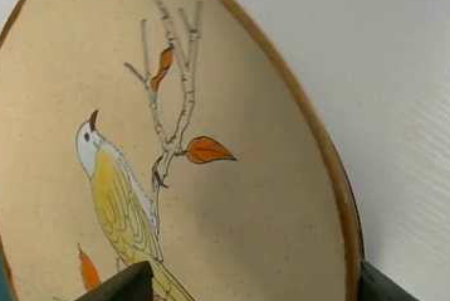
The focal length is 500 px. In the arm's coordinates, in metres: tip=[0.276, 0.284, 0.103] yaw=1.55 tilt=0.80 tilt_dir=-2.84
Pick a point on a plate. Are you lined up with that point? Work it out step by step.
Plate: pixel (161, 61)
Spot straight below the gripper: (304, 231)
Gap right in the picture: about -0.031 m
Gap up in the picture: about 0.064 m
Picture right, in the arm's axes = (cos(yaw), sin(yaw)) = (cos(1.55), sin(1.55)) = (0.021, 1.000)
Picture up, in the arm's axes = (-sin(yaw), cos(yaw)) = (-1.000, 0.021)
Move = gap right * picture right + gap up * picture up = -0.031 * (0.021, 1.000) + 0.064 * (-1.000, 0.021) = (-0.065, -0.030) m
Goal = tip + move = (0.276, 0.284) + (-0.065, -0.030) = (0.211, 0.254) m
Length of the move = sqrt((-0.065)^2 + (-0.030)^2) = 0.072 m
Lined up (within 0.02 m)? 0.072 >= 0.02, so no
